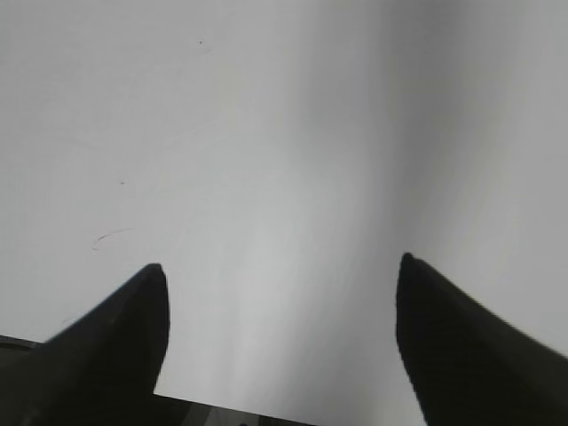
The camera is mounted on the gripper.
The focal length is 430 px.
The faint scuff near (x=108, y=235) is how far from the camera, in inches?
13.4 in.

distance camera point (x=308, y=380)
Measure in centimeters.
33.5 cm.

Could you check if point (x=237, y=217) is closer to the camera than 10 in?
No.

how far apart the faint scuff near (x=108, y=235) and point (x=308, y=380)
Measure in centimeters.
19.1 cm.

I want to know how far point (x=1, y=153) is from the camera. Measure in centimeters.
34.3 cm.

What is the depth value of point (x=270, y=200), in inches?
12.8 in.

